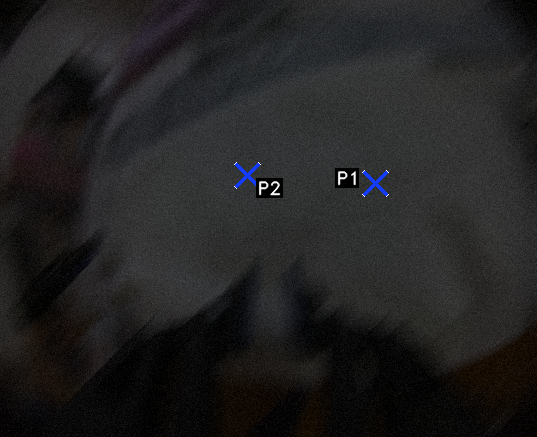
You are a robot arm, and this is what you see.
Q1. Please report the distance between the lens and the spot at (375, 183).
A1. 17.0 centimeters

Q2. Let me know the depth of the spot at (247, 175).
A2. 23.4 centimeters

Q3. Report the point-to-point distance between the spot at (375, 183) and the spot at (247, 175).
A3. 14.0 centimeters

